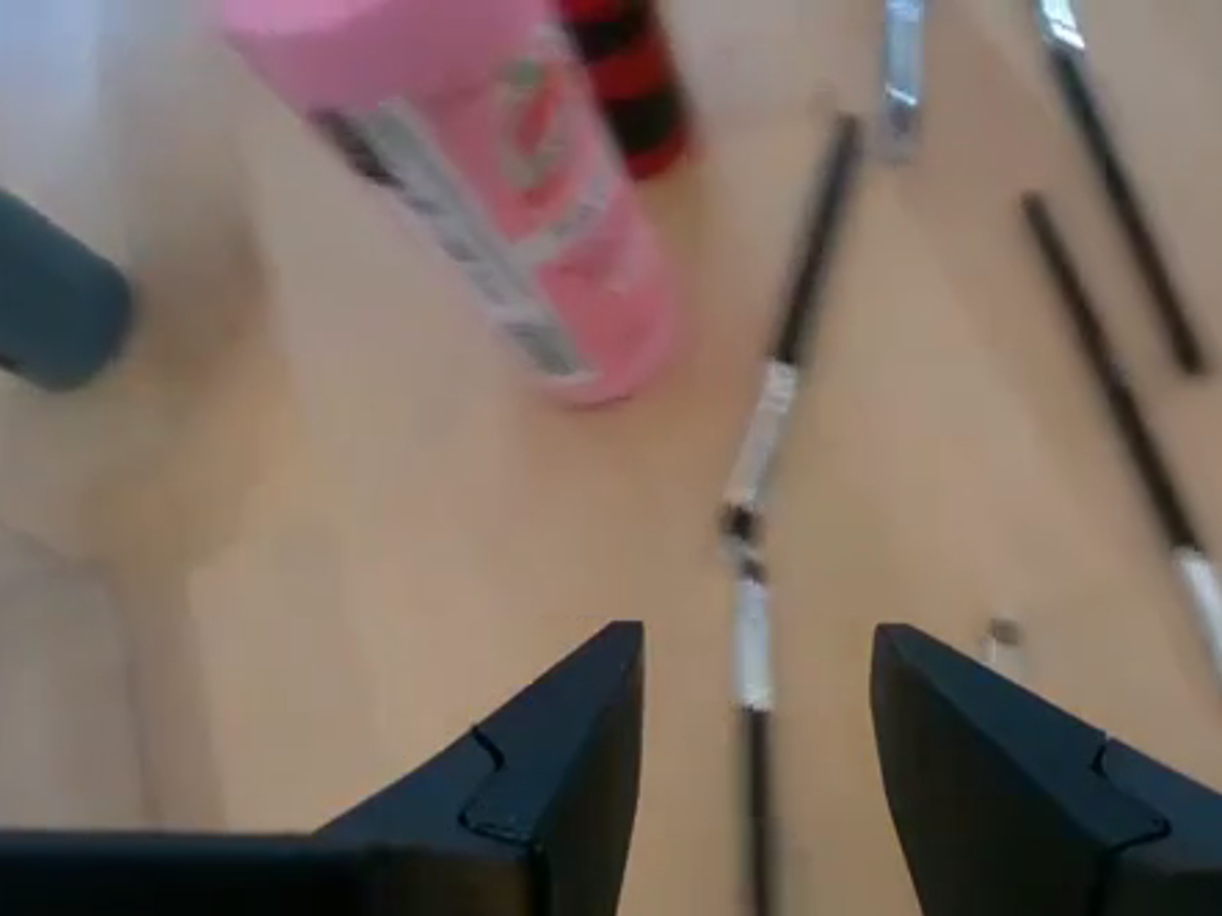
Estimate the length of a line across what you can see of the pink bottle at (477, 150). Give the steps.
Physical size ~ 4.2 cm
Edge pixels: (410, 211), (576, 60)
Size in pixels = sqrt((576 - 410)**2 + (211 - 60)**2) = 224 px
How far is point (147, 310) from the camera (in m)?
0.31
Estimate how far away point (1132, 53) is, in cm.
24.8
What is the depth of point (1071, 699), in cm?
20.0
